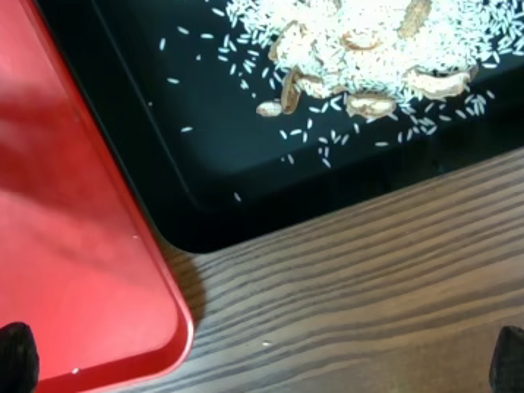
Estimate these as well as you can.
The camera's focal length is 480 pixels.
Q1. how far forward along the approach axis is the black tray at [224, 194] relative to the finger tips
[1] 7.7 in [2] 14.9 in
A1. 1

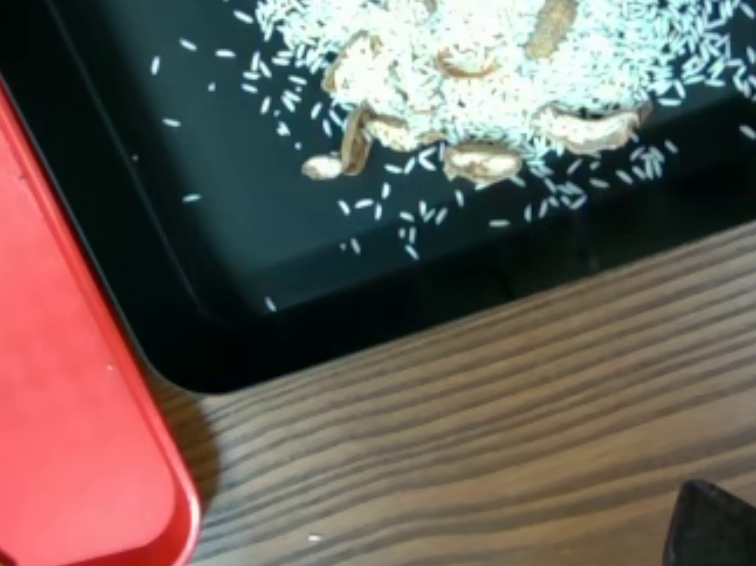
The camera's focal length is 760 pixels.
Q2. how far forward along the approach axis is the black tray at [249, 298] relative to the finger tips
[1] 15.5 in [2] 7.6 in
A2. 2

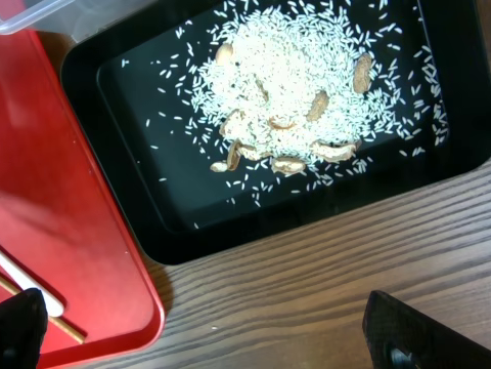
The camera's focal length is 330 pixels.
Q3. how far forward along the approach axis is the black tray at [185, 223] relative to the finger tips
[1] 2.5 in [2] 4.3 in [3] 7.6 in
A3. 3

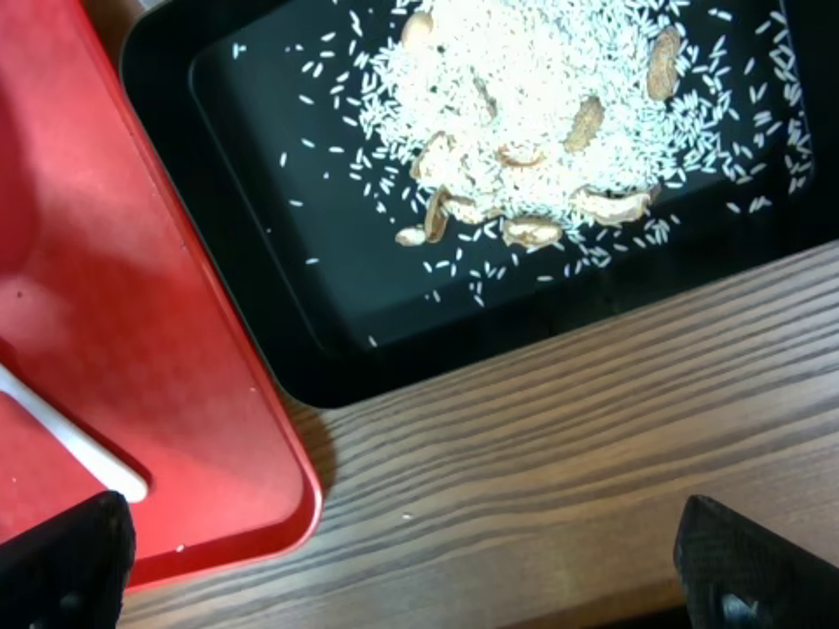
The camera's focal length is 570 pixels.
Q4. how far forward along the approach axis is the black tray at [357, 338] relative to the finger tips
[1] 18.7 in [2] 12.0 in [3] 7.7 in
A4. 3

